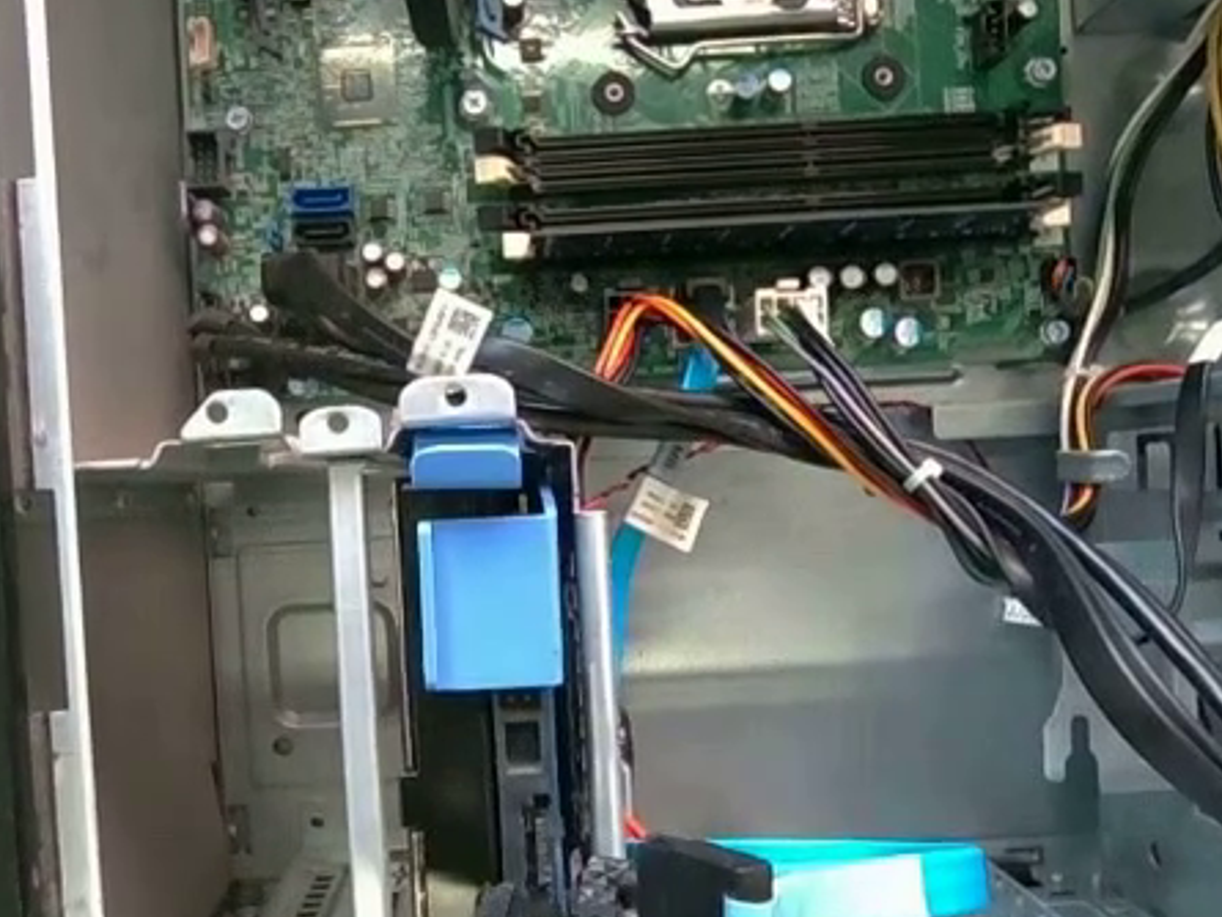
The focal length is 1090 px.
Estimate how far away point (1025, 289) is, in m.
0.302
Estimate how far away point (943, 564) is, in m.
0.321
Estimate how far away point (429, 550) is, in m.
0.164
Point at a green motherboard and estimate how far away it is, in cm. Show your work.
Location: (319, 86)
Edges: (185, 104), (1064, 104)
Apparent size = 1064 − 185 = 879 px
Real size ≈ 24.4 cm
Depth = focal length × real size ÷ apparent size = 1090 × 24.4 ÷ 879 = 30.3 cm
